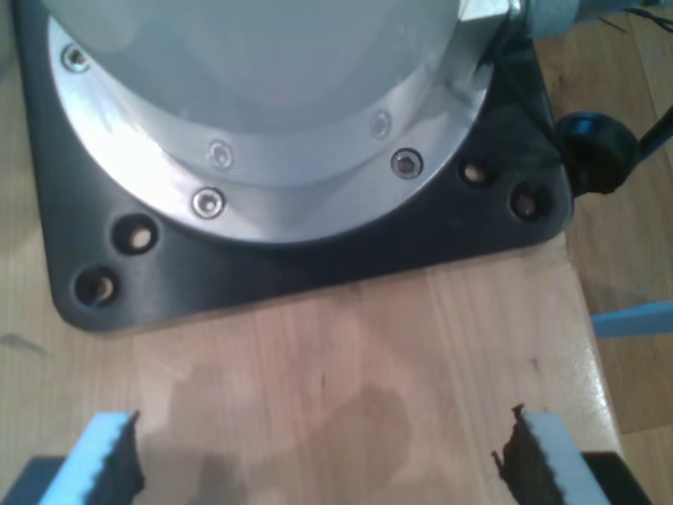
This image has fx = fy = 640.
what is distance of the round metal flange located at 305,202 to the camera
about 15.1 cm

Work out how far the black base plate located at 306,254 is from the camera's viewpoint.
about 16.5 cm

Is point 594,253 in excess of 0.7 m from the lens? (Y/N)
Y

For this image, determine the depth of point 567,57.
about 104.2 cm

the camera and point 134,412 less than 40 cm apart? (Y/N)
Y

